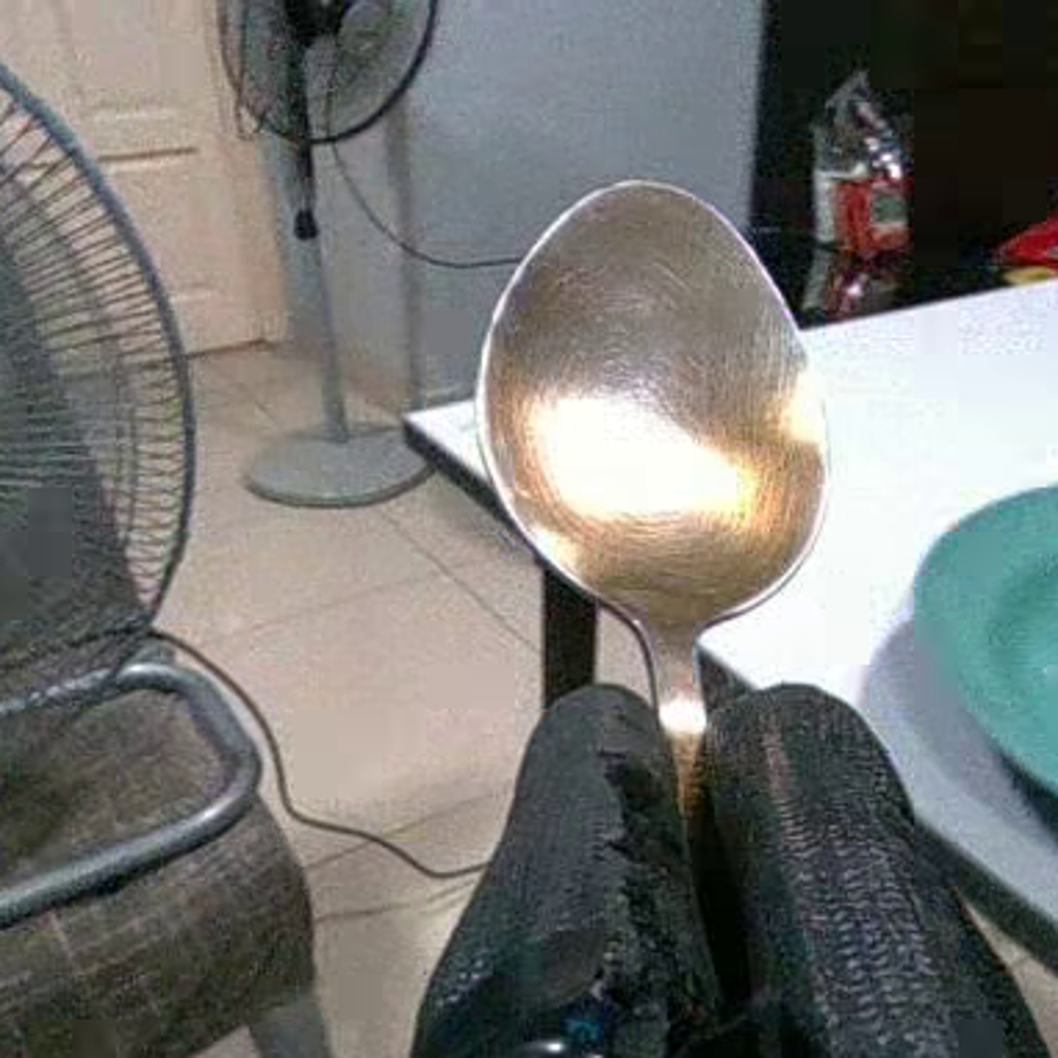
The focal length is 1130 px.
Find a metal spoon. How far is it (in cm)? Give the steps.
Position in the image: (655, 416)
Edge pixels: (534, 245), (773, 588)
Apparent span = √((773 - 534)² + (588 - 245)²) = 418 px
Actual span ≈ 4.8 cm
Distance = focal length × actual span / apparent span = 1130 × 4.8 / 418 = 13.0 cm
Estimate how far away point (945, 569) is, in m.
0.350
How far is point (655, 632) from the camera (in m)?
0.121
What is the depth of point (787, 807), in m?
0.075
